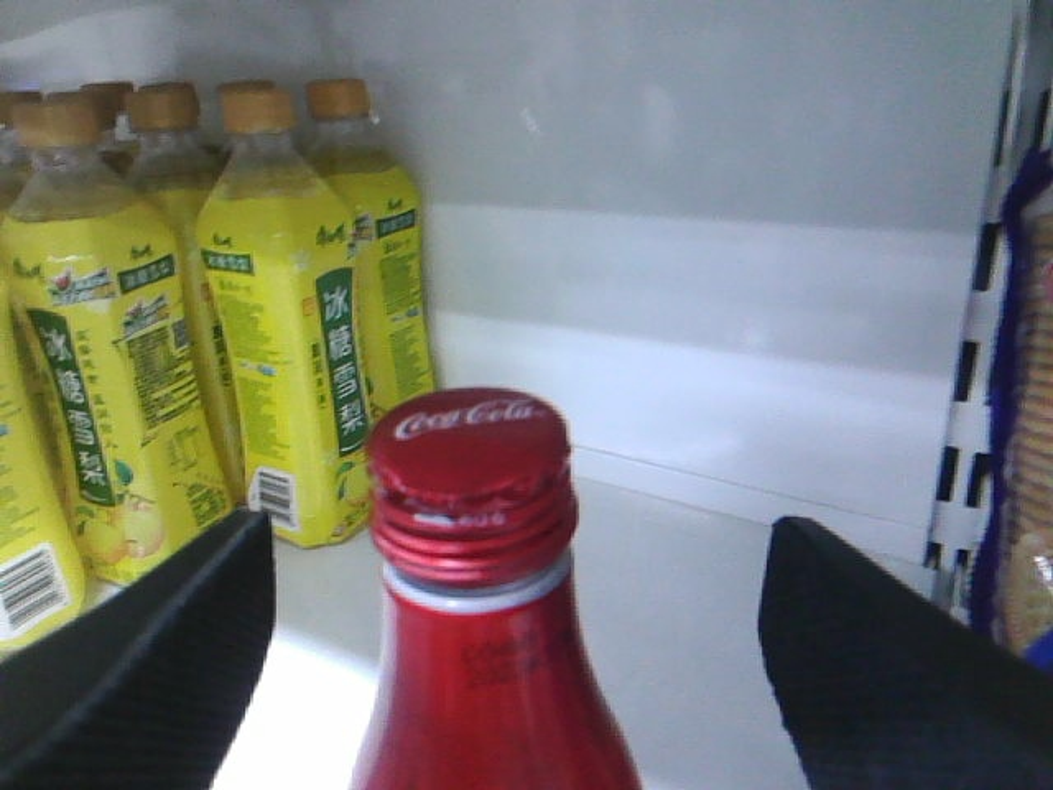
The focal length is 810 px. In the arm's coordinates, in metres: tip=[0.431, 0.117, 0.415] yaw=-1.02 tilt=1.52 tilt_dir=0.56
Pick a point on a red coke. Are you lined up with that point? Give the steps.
Red coke: pixel (491, 703)
Going straight down, the gripper lands at: (523, 571)
Error right in the image ≈ -0.004 m
Error up in the image ≈ -0.018 m
Image right, in the arm's axes = (cos(yaw), sin(yaw)) = (cos(-1.02), sin(-1.02)) = (0.523, -0.852)
Image up, in the arm's axes = (-sin(yaw), cos(yaw)) = (0.852, 0.523)
Move = error right × image right + error up × image up = -0.004 × (0.523, -0.852) + (-0.018) × (0.852, 0.523) = (-0.017, -0.006) m
Goal = tip + move = (0.431, 0.117) + (-0.017, -0.006) = (0.414, 0.111) m
Distance to move = √((-0.017)² + (-0.006)²) = 0.018 m
Lined up (within 0.02 m)? 0.018 < 0.02, so yes
